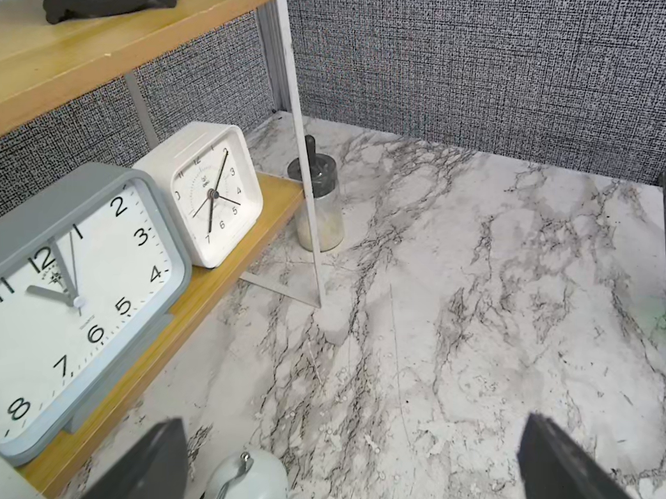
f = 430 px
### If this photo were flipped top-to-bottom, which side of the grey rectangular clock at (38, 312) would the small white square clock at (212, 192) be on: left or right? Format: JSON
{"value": "right"}

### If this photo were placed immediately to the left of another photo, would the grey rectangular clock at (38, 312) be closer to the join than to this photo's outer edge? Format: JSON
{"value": "no"}

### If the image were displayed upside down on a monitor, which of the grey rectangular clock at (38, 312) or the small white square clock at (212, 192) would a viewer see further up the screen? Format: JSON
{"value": "the grey rectangular clock"}

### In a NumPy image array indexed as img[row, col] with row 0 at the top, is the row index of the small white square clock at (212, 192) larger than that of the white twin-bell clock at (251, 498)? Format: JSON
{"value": "no"}

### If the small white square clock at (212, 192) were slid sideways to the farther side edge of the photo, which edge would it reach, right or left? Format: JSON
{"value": "right"}

